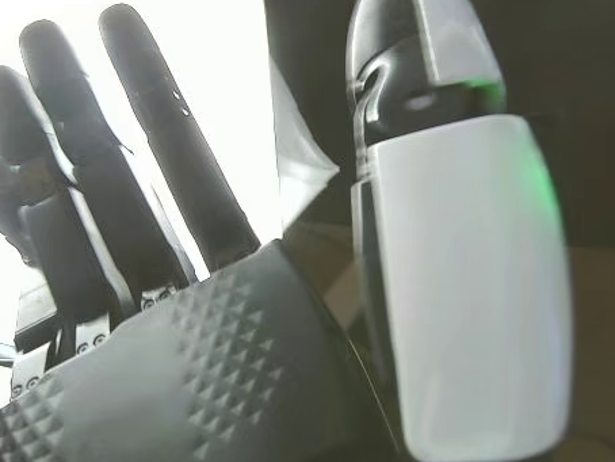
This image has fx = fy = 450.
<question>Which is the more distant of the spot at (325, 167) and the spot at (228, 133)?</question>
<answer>The spot at (325, 167).</answer>
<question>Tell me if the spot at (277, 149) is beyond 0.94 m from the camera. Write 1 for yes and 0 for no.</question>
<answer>0</answer>
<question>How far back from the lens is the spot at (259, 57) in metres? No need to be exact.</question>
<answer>0.56 m.</answer>
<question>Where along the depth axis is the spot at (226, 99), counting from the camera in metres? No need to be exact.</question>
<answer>0.54 m.</answer>
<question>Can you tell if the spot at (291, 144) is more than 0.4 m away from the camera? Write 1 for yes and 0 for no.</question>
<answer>1</answer>
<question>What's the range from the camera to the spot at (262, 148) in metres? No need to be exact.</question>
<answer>0.64 m.</answer>
